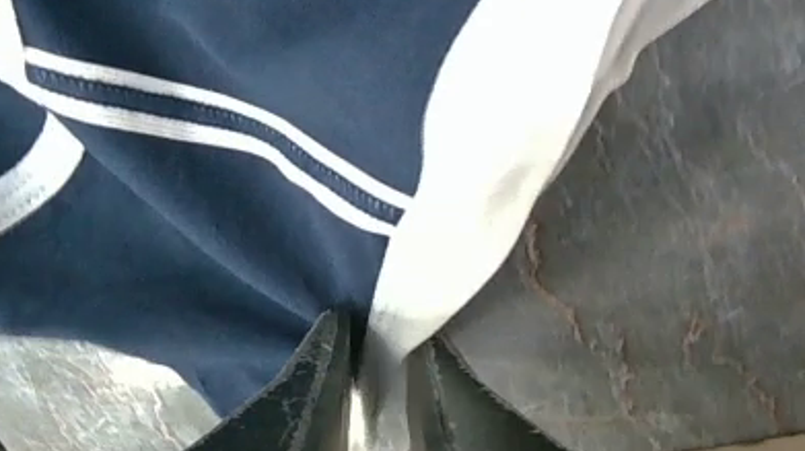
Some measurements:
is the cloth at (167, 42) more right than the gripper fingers no
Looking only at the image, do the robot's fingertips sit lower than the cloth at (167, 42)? yes
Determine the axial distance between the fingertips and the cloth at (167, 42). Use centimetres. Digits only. 2.0
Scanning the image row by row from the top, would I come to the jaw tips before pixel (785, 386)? yes
